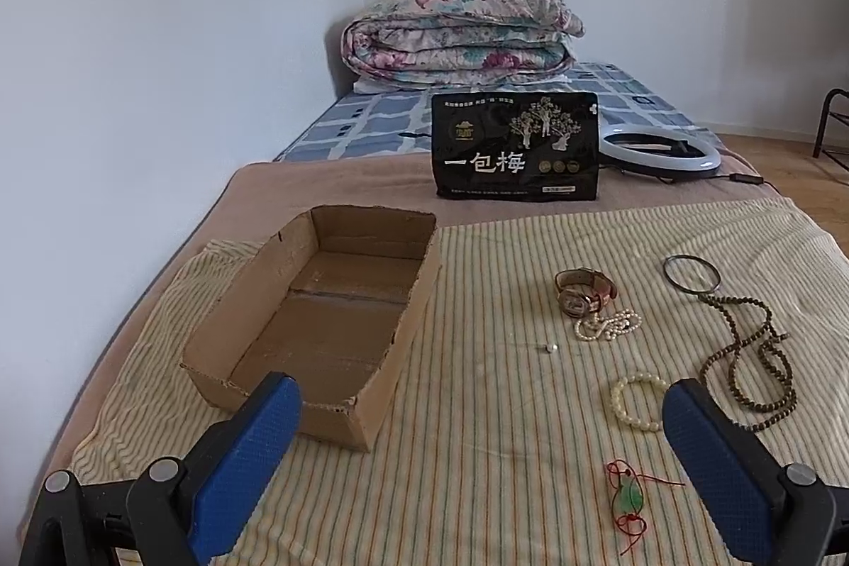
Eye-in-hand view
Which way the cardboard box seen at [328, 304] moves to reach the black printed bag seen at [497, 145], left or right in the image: right.
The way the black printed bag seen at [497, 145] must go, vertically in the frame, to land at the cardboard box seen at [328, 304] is down.
